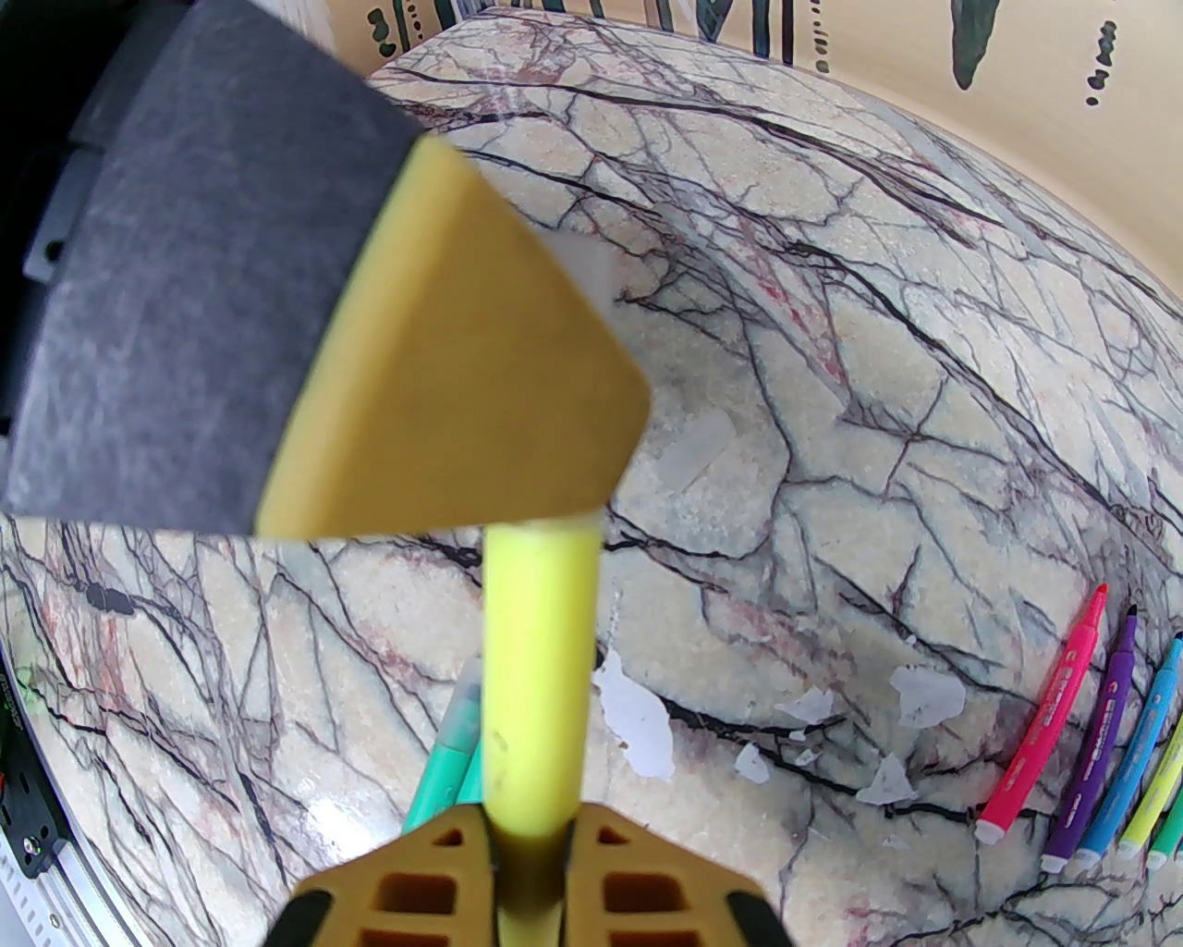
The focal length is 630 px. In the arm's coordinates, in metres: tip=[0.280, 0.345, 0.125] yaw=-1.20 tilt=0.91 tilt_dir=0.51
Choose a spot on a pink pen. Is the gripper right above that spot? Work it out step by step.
Pink pen: at (1000, 814)
Going straight down, the gripper lands at: (546, 787)
Offset right in the picture ≈ 0.153 m
Offset up in the picture ≈ -0.045 m
Picture right, in the arm's axes = (cos(yaw), sin(yaw)) = (cos(-1.20), sin(-1.20)) = (0.362, -0.932)
Picture up, in the arm's axes = (-sin(yaw), cos(yaw)) = (0.932, 0.362)
Move = offset right × picture right + offset up × picture up = 0.153 × (0.362, -0.932) + (-0.045) × (0.932, 0.362) = (0.013, -0.159) m
Goal = tip + move = (0.280, 0.345) + (0.013, -0.159) = (0.293, 0.186) m
Length of the move = √(0.013² + (-0.159)²) = 0.160 m
Lined up (within 0.02 m)? 0.160 ≥ 0.02, so no
